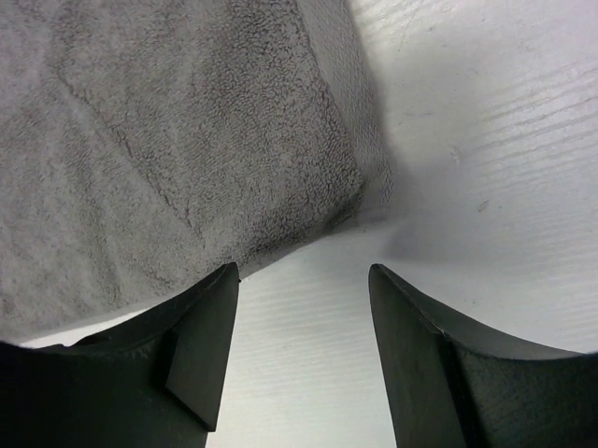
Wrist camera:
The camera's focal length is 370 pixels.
What's the depth of pixel column 466, row 309 in this frame?

16 cm.

How far from the camera would you say pixel column 489, row 228 is?

14 cm.

Range to pixel column 237, row 239?

17 cm.

Distance from pixel column 237, row 239 to pixel column 466, row 309?

11 cm.

Where along the depth axis is pixel column 232, row 145, counting from the camera?

15 cm.

